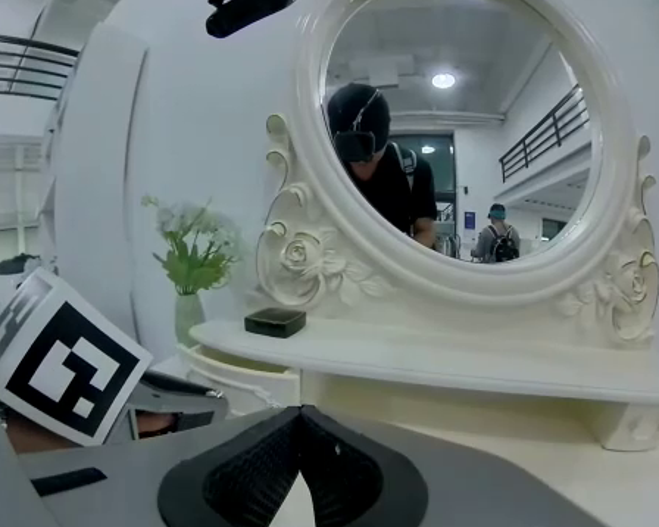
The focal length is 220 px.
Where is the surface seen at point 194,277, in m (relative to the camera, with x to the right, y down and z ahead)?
(-0.213, 0.017, 0.314)

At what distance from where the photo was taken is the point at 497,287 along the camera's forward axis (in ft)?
0.802

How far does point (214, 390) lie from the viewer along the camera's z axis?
0.185 m

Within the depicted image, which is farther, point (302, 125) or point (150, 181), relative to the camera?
point (150, 181)

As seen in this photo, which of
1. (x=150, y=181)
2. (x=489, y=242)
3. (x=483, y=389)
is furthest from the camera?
(x=150, y=181)

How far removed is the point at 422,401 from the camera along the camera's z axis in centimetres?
25.4

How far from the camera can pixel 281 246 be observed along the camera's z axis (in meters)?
0.343

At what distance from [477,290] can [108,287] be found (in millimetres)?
957

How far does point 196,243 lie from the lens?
1.036 feet

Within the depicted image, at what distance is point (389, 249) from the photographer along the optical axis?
0.932 ft

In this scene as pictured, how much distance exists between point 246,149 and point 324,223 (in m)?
0.236

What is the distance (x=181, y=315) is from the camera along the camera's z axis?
0.309m

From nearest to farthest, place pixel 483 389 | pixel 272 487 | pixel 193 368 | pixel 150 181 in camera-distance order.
1. pixel 272 487
2. pixel 483 389
3. pixel 193 368
4. pixel 150 181

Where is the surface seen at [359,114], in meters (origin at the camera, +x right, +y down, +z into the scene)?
(0.048, -0.221, 0.308)

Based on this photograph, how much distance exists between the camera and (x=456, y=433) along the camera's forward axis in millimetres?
196

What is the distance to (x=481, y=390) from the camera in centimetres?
16.4

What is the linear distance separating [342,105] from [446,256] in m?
0.265

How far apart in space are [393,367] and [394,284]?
0.127 m

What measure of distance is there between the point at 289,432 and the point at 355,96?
1.325 feet

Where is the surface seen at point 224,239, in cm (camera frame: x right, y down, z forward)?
(-15.1, -3.9, 30.2)

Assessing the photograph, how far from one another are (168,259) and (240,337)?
185 millimetres

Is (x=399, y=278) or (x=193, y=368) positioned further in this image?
(x=399, y=278)

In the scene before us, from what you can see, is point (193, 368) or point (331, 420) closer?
point (331, 420)
